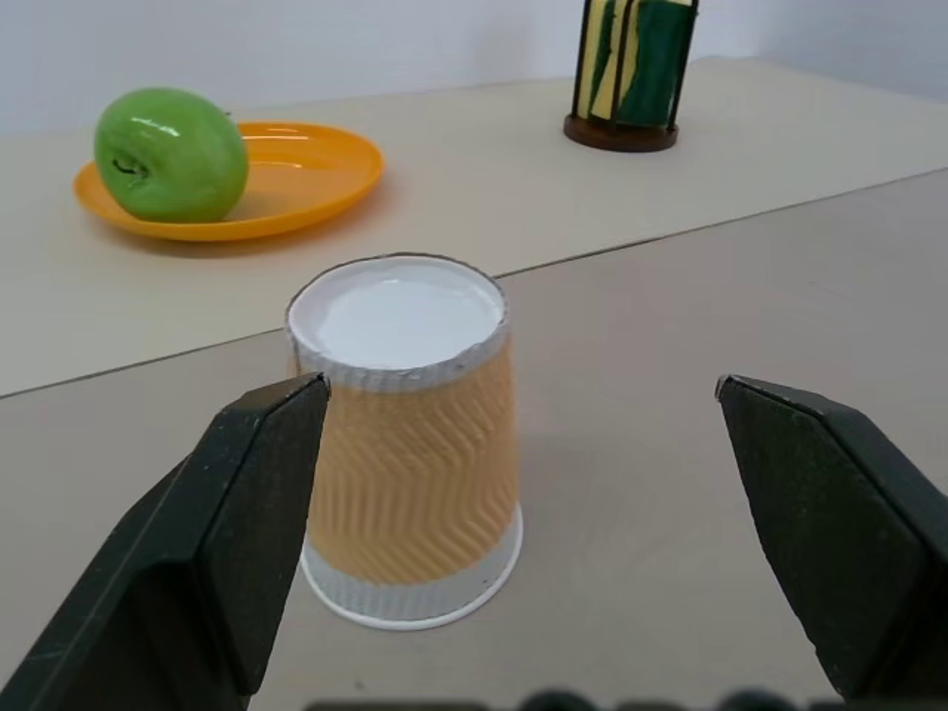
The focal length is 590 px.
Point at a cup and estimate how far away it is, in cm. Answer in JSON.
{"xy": [416, 522], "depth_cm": 15.6}
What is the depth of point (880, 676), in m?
0.06
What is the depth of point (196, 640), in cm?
6.2
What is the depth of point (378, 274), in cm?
16.1
